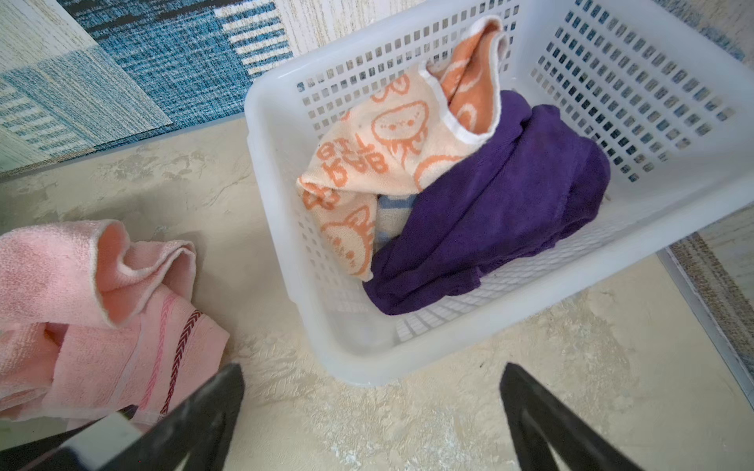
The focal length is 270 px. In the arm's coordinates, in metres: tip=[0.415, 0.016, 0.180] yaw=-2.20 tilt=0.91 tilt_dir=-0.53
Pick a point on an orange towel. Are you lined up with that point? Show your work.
Orange towel: at (391, 143)
Spot straight below the gripper: (384, 377)
Gap right in the image ≈ 0.011 m
Gap up in the image ≈ 0.151 m
Image right, in the arm's axes = (cos(yaw), sin(yaw)) = (cos(-2.20), sin(-2.20)) = (-0.589, -0.808)
Image up, in the arm's axes = (-sin(yaw), cos(yaw)) = (0.808, -0.589)
Move = gap right × image right + gap up × image up = 0.011 × (-0.589, -0.808) + 0.151 × (0.808, -0.589) = (0.116, -0.098) m
Target = tip + move = (0.415, 0.016) + (0.116, -0.098) = (0.531, -0.082) m
Length of the move = √(0.116² + (-0.098)²) = 0.152 m
Lined up (within 0.02 m)? 0.152 ≥ 0.02, so no
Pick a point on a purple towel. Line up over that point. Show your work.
Purple towel: at (522, 193)
Spot straight below the gripper: (384, 377)
Gap right in the image ≈ 0.108 m
Gap up in the image ≈ 0.116 m
Image right, in the arm's axes = (cos(yaw), sin(yaw)) = (cos(-2.20), sin(-2.20)) = (-0.589, -0.808)
Image up, in the arm's axes = (-sin(yaw), cos(yaw)) = (0.808, -0.589)
Move = gap right × image right + gap up × image up = 0.108 × (-0.589, -0.808) + 0.116 × (0.808, -0.589) = (0.030, -0.156) m
Target = tip + move = (0.415, 0.016) + (0.030, -0.156) = (0.445, -0.140) m
Length of the move = √(0.030² + (-0.156)²) = 0.159 m
Lined up before the move (within 0.02 m)? 0.159 ≥ 0.02, so no
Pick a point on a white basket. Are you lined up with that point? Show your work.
White basket: at (645, 87)
Spot straight below the gripper: (384, 377)
Gap right in the image ≈ 0.236 m
Gap up in the image ≈ 0.211 m
Image right, in the arm's axes = (cos(yaw), sin(yaw)) = (cos(-2.20), sin(-2.20)) = (-0.589, -0.808)
Image up, in the arm's axes = (-sin(yaw), cos(yaw)) = (0.808, -0.589)
Move = gap right × image right + gap up × image up = 0.236 × (-0.589, -0.808) + 0.211 × (0.808, -0.589) = (0.031, -0.315) m
Target = tip + move = (0.415, 0.016) + (0.031, -0.315) = (0.446, -0.299) m
Length of the move = √(0.031² + (-0.315)²) = 0.317 m
Lined up (within 0.02 m)? 0.317 ≥ 0.02, so no
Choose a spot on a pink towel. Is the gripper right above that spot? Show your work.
Pink towel: at (82, 278)
Spot straight below the gripper: (384, 377)
Gap right in the image ≈ -0.266 m
Gap up in the image ≈ 0.073 m
Image right, in the arm's axes = (cos(yaw), sin(yaw)) = (cos(-2.20), sin(-2.20)) = (-0.589, -0.808)
Image up, in the arm's axes = (-sin(yaw), cos(yaw)) = (0.808, -0.589)
Move = gap right × image right + gap up × image up = -0.266 × (-0.589, -0.808) + 0.073 × (0.808, -0.589) = (0.216, 0.172) m
Target = tip + move = (0.415, 0.016) + (0.216, 0.172) = (0.631, 0.188) m
Length of the move = √(0.216² + 0.172²) = 0.276 m
Lined up (within 0.02 m)? 0.276 ≥ 0.02, so no
